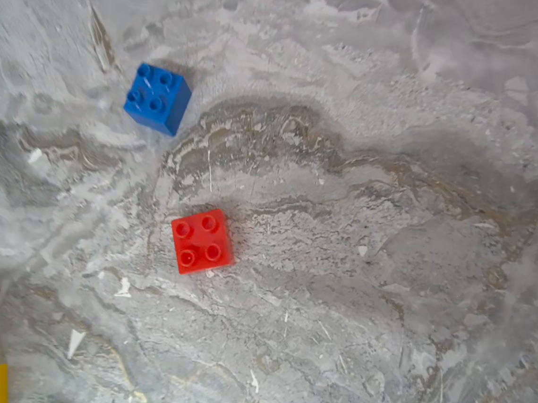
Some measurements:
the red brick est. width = 3.4 cm
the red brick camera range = 19.2 cm
